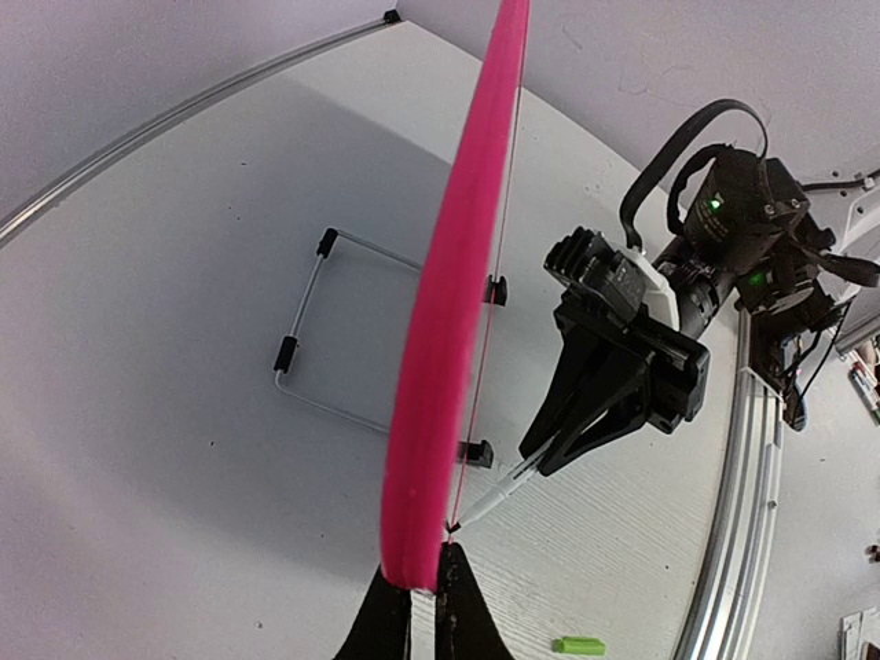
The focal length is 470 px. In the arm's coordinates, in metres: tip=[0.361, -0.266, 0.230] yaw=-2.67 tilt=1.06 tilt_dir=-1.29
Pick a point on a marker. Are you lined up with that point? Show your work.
Marker: at (527, 468)
Where the gripper would land if lowered straight down: (321, 578)
Offset right in the picture ≈ 0.097 m
Offset up in the picture ≈ 0.060 m
Picture right, in the arm's axes = (cos(yaw), sin(yaw)) = (cos(-2.67), sin(-2.67)) = (-0.891, -0.454)
Picture up, in the arm's axes = (-sin(yaw), cos(yaw)) = (0.454, -0.891)
Move = offset right × picture right + offset up × picture up = 0.097 × (-0.891, -0.454) + 0.060 × (0.454, -0.891) = (-0.059, -0.097) m
Target = tip + move = (0.361, -0.266) + (-0.059, -0.097) = (0.302, -0.363) m
Distance to move = √((-0.059)² + (-0.097)²) = 0.114 m
Lined up (within 0.02 m)? 0.114 ≥ 0.02, so no
